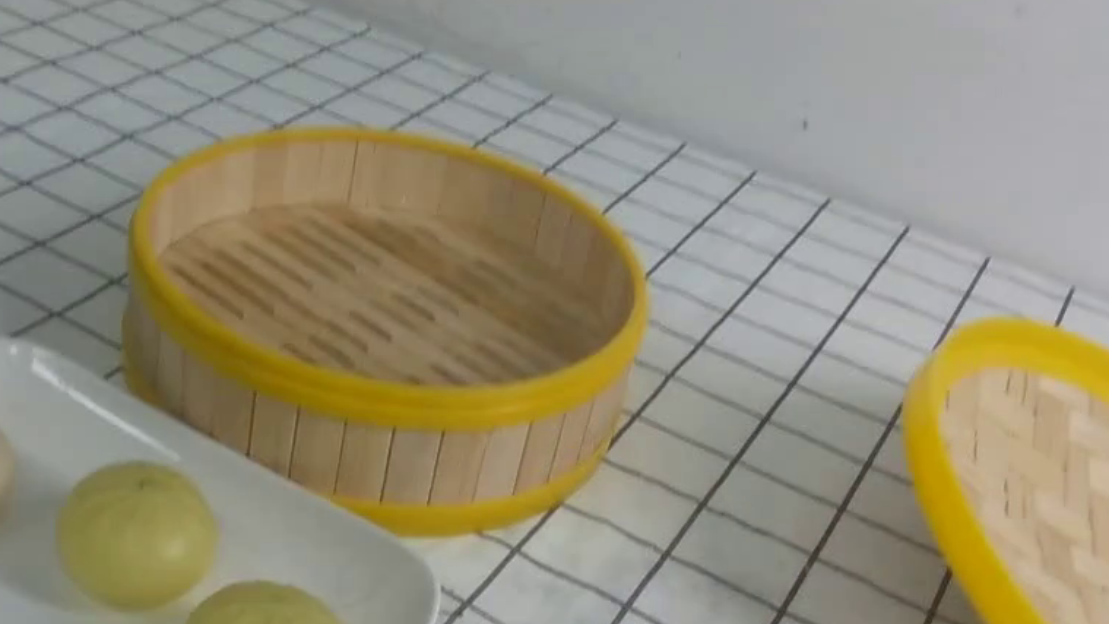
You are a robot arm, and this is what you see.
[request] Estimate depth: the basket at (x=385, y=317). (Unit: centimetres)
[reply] Roughly 57.8cm from the viewpoint.
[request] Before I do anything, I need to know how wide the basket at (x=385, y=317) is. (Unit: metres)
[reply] Best guess: 0.207m.
